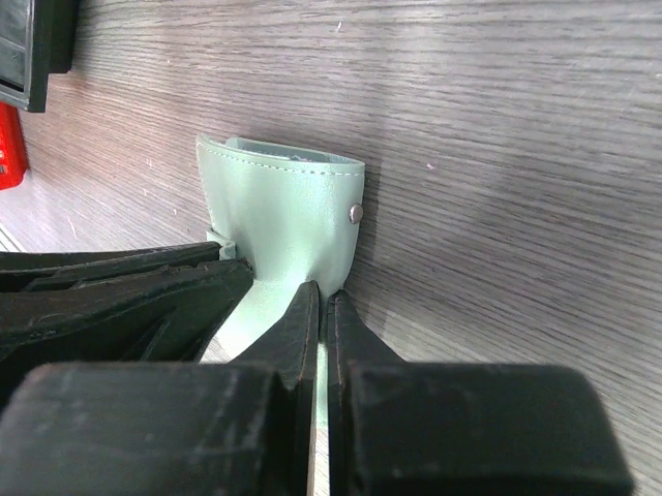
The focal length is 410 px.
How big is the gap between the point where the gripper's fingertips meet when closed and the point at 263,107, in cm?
7.7

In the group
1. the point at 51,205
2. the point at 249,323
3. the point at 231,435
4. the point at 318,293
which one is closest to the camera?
the point at 231,435

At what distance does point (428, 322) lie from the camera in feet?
0.439

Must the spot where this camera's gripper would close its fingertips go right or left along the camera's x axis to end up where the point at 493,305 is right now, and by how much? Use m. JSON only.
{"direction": "right", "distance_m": 0.050}

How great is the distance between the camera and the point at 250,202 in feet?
0.466

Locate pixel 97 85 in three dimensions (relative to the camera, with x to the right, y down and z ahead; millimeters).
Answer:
(-146, -101, 249)

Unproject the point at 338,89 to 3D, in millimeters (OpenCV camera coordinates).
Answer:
(2, -52, 132)

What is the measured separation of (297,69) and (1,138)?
375 millimetres

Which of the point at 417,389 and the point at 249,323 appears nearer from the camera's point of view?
the point at 417,389

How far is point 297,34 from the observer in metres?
0.138

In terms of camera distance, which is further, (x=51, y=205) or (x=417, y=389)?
(x=51, y=205)

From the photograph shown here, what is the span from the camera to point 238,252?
163 mm

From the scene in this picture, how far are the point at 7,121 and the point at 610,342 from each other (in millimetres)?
479

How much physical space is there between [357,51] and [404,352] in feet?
0.334

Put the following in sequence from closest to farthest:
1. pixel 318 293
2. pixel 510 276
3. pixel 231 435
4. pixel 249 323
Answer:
pixel 231 435 < pixel 510 276 < pixel 318 293 < pixel 249 323

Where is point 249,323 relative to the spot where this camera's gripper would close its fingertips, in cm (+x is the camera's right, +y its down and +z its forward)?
(-3.4, 1.6, 3.2)

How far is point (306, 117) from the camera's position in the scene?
14.5cm

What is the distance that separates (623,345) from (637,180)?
0.132ft

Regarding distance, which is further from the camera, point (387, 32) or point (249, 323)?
point (249, 323)

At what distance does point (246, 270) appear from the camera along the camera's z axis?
15.8 centimetres

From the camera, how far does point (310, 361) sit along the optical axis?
0.268ft

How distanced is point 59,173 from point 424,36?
35.2cm

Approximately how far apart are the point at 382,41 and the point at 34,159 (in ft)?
1.313

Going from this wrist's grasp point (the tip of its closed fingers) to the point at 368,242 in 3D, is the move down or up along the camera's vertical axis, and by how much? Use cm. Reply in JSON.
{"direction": "up", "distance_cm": 2.0}

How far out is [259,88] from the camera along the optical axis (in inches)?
6.18

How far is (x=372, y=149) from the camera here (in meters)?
0.130

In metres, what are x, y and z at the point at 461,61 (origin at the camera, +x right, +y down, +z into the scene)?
(0.034, -0.049, 0.105)
